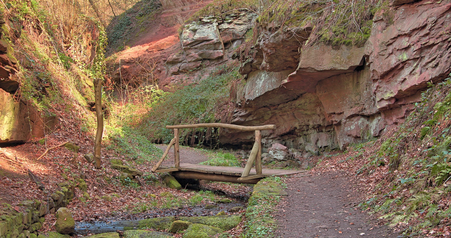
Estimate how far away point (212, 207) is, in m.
7.188
